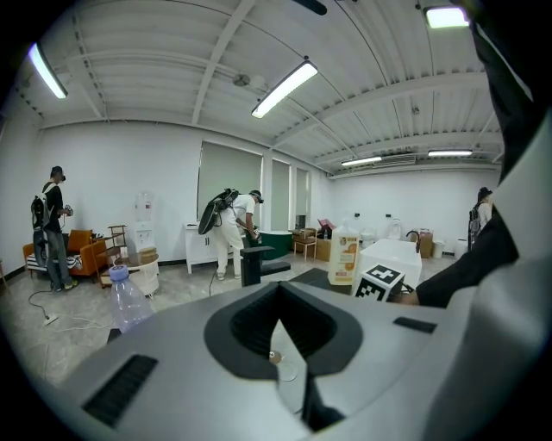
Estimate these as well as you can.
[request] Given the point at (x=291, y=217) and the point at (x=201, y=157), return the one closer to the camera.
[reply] The point at (x=201, y=157).
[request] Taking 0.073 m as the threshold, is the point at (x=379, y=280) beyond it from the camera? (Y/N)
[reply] Y.
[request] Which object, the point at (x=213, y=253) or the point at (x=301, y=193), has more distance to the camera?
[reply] The point at (x=301, y=193).
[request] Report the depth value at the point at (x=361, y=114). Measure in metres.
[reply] 1.76 m.
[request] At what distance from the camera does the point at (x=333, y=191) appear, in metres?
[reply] 4.97 m.
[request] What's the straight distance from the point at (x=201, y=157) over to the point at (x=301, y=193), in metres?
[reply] 3.02 m.
